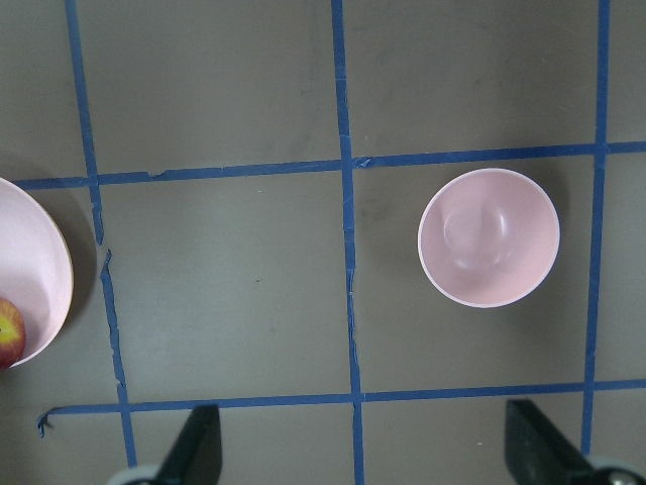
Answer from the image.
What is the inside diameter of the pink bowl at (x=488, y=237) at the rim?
0.112 m
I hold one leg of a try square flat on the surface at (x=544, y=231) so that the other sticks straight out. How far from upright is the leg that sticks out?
63 deg
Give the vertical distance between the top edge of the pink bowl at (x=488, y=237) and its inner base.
0.050 m
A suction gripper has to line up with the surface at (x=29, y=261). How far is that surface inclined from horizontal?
4 deg
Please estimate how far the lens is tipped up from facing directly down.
11 deg
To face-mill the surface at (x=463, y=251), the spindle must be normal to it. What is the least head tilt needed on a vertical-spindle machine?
5 deg
